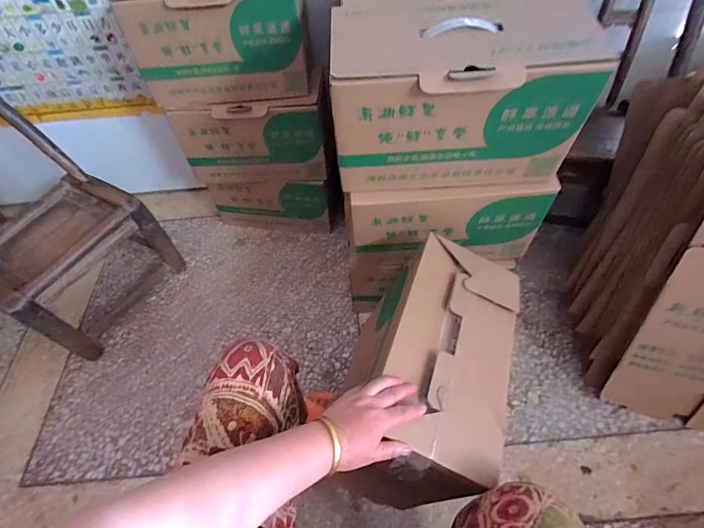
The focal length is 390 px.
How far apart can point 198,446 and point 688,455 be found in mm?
1034

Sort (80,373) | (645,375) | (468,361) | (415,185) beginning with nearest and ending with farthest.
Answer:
(468,361) → (415,185) → (645,375) → (80,373)

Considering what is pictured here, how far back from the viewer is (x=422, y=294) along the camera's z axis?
64.2 centimetres

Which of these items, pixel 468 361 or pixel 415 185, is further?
pixel 415 185

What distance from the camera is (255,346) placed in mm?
518

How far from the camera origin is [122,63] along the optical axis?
1.061 meters

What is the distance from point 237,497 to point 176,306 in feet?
2.916

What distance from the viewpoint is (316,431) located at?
1.465ft

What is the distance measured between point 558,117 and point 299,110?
598mm

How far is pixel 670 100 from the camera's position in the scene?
821mm

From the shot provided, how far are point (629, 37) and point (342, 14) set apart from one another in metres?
0.928

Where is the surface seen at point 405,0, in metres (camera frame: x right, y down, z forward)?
(0.086, -0.425, 0.627)

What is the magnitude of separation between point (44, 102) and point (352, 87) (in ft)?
3.699

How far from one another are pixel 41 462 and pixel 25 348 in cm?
35.6

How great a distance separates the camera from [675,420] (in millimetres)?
916

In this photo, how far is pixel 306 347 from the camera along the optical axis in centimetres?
105.0

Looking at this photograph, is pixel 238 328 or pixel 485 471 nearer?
pixel 485 471

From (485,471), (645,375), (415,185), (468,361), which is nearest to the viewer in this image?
(485,471)

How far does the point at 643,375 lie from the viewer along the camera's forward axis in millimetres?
877

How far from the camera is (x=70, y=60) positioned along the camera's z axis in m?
1.056

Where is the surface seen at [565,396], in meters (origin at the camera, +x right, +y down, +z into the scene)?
(0.513, 0.320, 0.958)

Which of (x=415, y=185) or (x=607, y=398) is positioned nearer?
(x=415, y=185)

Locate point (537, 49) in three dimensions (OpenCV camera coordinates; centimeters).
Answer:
(24.9, -28.8, 52.9)
